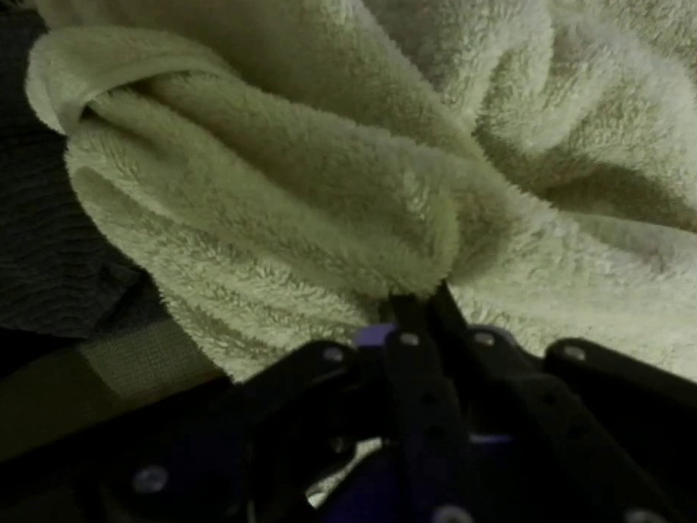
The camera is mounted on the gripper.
Estimate how far from the lens the point at (115,271) is. In inches, please.
Answer:
Estimated at 23.2 inches.
Order the point at (239,99) and the point at (72,403) by distance to the camera: which is closest?
Answer:
The point at (239,99) is in front.
What's the depth of the point at (143,322) in this frame in inches?
Answer:
Around 24.5 inches.
Distance, the point at (115,271) to the point at (320,247) in inches?
Answer:
Best guess: 19.4 inches.
